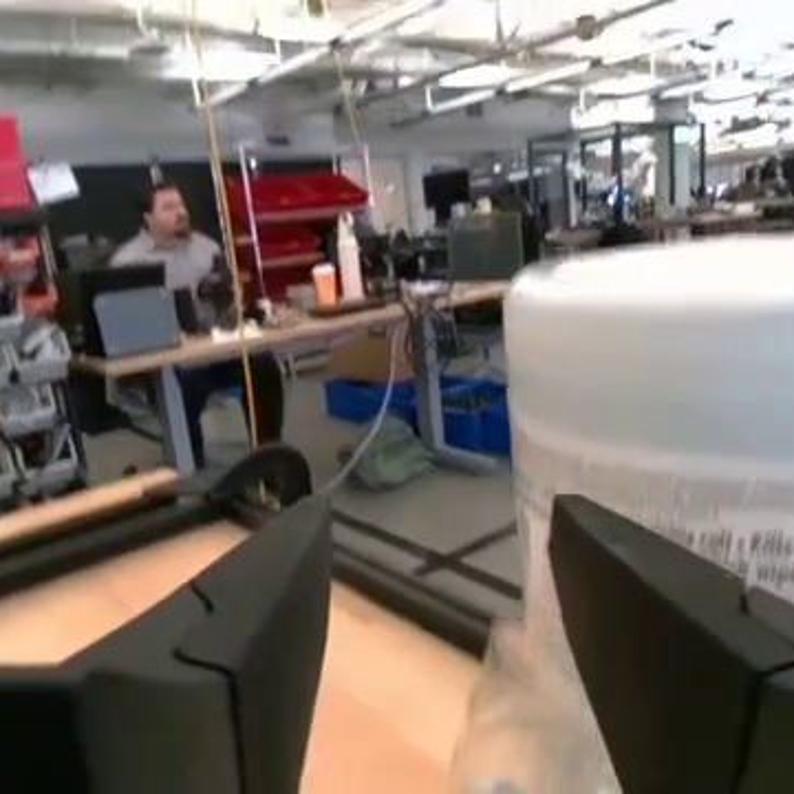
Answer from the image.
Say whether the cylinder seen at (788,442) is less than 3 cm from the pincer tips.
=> no
